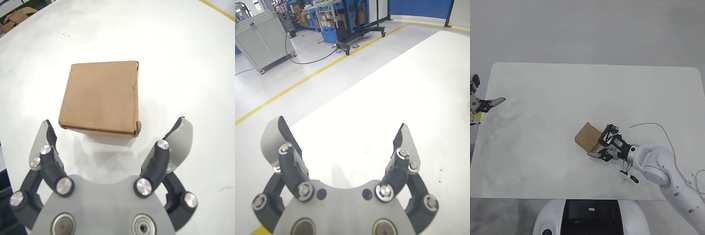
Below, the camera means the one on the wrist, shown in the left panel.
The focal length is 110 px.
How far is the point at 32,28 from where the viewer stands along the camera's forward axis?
0.29 metres

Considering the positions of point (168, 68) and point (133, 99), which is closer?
point (133, 99)

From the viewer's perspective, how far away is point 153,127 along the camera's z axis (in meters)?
0.18

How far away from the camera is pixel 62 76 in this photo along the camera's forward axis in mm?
225

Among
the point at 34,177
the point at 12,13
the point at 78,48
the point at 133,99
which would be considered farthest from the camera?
the point at 12,13

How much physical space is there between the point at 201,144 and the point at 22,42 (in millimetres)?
514

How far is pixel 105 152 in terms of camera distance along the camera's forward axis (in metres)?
0.18

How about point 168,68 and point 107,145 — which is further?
point 168,68

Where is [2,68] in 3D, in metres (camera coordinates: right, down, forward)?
(-0.333, -0.139, 0.252)

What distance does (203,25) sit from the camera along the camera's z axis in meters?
0.23

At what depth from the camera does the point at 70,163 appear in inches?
6.98

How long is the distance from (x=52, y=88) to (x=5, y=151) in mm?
164

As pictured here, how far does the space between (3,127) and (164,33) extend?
0.42 metres

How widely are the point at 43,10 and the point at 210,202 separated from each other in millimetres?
661

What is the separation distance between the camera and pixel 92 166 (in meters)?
0.17

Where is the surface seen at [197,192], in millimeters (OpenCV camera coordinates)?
(114, 107, 151)

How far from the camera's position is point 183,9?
24.6 centimetres

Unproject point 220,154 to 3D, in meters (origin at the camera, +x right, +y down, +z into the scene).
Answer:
(0.157, 0.056, 0.161)

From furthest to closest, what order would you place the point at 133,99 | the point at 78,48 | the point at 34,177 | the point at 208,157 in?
the point at 78,48 → the point at 208,157 → the point at 133,99 → the point at 34,177

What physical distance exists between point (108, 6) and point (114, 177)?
0.43 m

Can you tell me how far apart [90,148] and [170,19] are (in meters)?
0.35

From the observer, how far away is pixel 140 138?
0.18 meters

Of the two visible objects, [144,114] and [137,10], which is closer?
[144,114]
